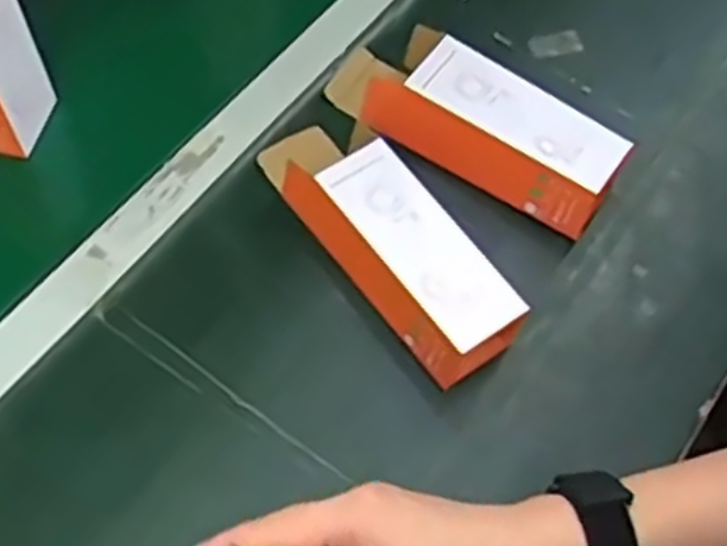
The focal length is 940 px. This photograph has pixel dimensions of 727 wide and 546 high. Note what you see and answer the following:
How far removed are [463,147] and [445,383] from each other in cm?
18.7

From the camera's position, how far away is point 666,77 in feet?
2.670

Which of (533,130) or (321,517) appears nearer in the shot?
(321,517)

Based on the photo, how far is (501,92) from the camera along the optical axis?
28.95 inches

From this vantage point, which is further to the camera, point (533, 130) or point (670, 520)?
point (533, 130)

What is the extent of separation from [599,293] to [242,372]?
278mm

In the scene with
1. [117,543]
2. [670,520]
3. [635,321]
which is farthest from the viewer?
[635,321]

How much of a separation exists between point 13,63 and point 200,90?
0.290m

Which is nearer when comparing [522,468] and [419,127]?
[522,468]

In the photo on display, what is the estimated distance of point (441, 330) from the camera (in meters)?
0.641

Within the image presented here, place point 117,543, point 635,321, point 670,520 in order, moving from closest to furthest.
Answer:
point 670,520, point 117,543, point 635,321

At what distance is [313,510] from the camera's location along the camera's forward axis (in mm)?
408

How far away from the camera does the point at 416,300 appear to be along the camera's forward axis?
25.53 inches

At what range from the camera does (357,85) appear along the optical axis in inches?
30.88

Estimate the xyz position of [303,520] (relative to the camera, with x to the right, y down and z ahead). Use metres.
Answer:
(-0.026, 0.107, 0.408)

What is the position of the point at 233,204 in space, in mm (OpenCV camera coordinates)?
(-101, -53, 735)

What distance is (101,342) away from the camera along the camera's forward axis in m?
0.682

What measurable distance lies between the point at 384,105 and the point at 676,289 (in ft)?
0.889

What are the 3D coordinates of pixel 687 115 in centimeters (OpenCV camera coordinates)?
(27.6, -13.5, 79.9)

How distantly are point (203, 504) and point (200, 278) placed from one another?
0.164 metres

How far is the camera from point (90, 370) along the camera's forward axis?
67.4 centimetres

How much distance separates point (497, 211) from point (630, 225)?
108mm

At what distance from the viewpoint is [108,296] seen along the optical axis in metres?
0.701
